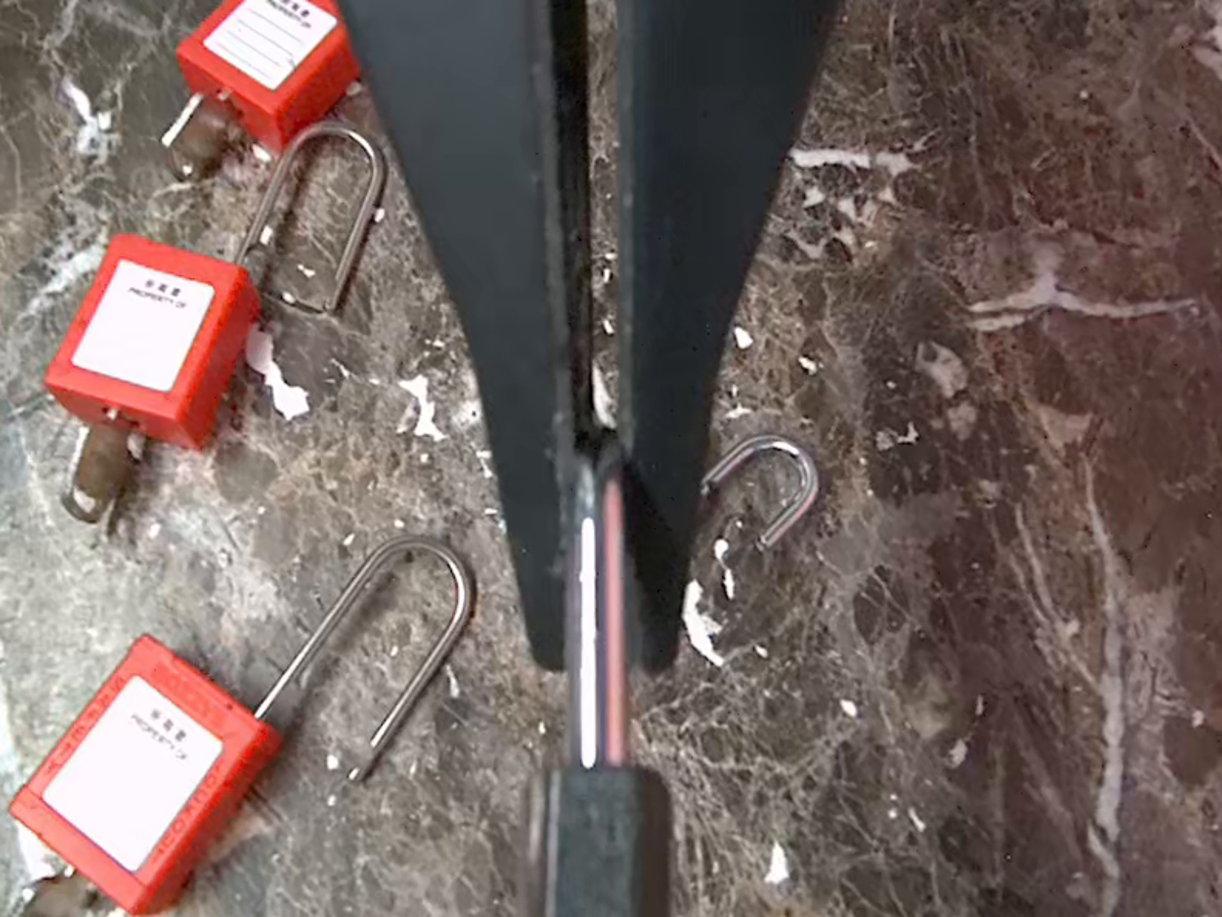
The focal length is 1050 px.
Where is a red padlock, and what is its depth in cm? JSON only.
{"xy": [269, 57], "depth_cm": 30.9}
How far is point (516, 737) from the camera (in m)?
0.263
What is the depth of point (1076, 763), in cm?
26.7
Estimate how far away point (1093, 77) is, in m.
0.346
